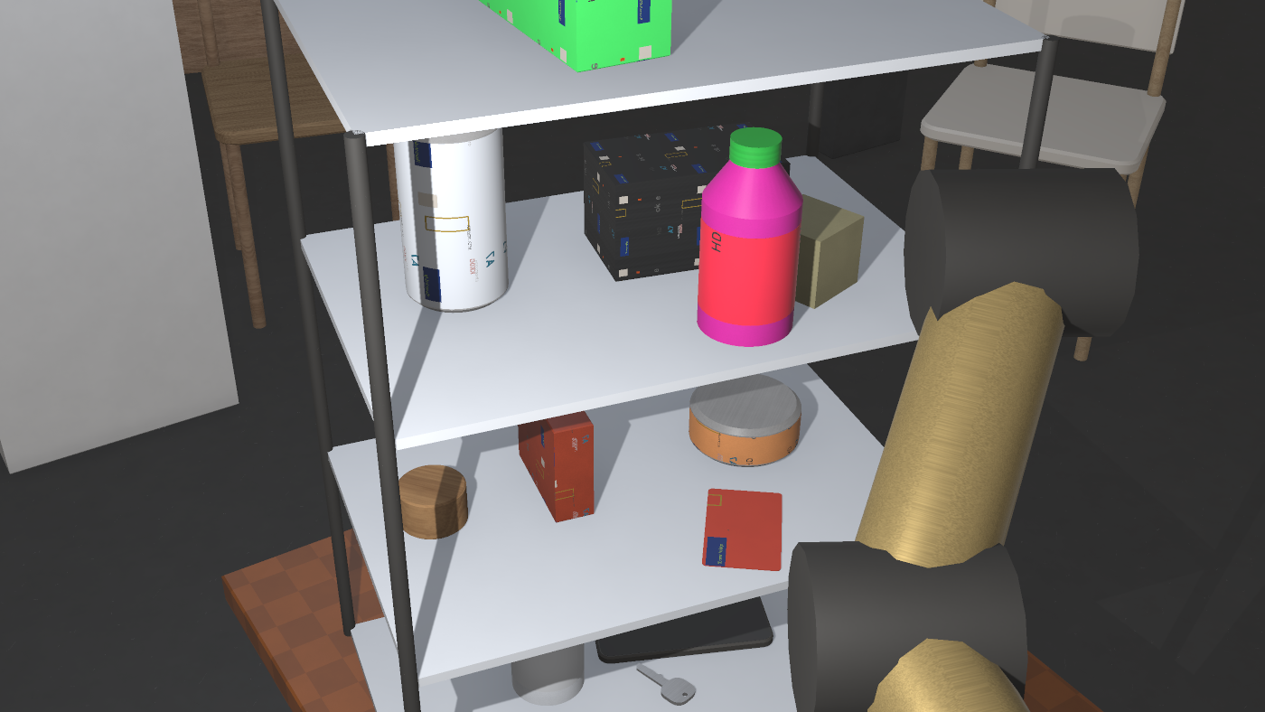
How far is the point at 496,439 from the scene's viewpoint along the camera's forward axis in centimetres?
108.8

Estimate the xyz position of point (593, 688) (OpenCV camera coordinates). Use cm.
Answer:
(-3.1, 26.2, 111.5)

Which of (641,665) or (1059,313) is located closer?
(1059,313)

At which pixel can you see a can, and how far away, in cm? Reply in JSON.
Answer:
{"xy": [454, 220], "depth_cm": 85.4}

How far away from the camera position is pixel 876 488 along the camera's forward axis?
608 millimetres

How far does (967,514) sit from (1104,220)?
0.470 ft

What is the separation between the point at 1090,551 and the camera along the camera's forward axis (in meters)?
2.476

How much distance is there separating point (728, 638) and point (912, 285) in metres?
0.554

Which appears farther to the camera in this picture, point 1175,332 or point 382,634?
point 1175,332

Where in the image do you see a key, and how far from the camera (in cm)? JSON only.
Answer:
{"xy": [669, 687], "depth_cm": 111.3}

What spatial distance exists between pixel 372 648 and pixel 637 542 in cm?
29.1

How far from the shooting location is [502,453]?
107.3 cm

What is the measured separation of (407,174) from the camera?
2.781 feet

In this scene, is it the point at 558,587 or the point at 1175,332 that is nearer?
the point at 558,587

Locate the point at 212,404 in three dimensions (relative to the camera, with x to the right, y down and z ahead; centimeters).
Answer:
(-83.0, 9.6, 279.6)

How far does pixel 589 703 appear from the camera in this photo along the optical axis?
1102mm

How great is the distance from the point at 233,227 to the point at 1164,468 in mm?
2131

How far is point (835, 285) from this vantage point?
911mm

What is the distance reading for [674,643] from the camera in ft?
3.763
